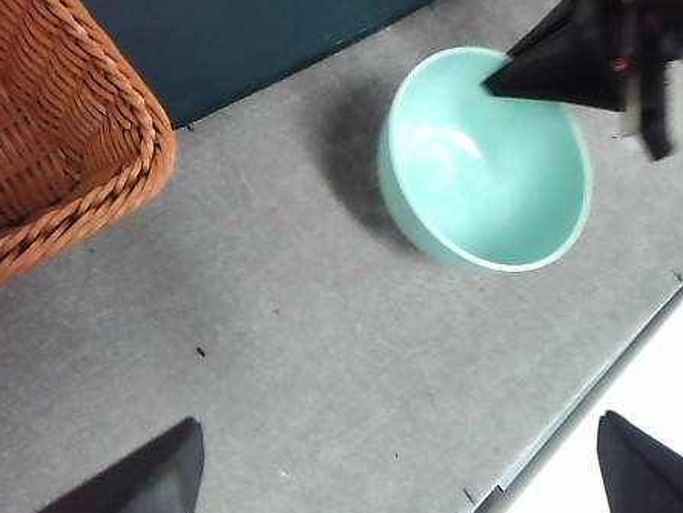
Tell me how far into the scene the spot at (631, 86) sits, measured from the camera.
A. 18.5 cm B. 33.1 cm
B
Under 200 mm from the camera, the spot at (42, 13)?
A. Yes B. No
B
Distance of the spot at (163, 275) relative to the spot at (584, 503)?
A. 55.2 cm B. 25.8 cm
B
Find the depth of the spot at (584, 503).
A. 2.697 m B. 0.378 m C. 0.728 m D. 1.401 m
B
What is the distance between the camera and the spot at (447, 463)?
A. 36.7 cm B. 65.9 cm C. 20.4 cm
A
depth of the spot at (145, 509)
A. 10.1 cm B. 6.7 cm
A
